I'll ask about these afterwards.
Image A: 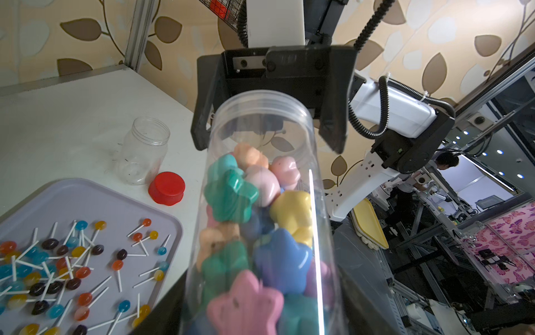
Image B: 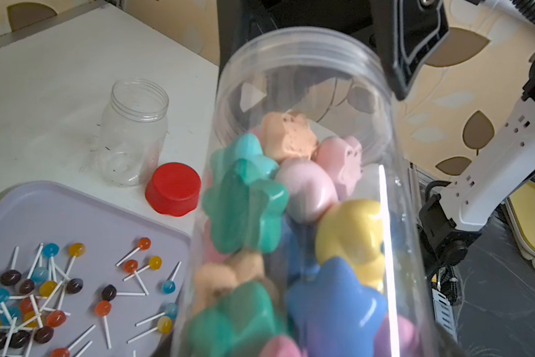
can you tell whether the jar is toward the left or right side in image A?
left
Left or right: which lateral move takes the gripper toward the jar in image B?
left
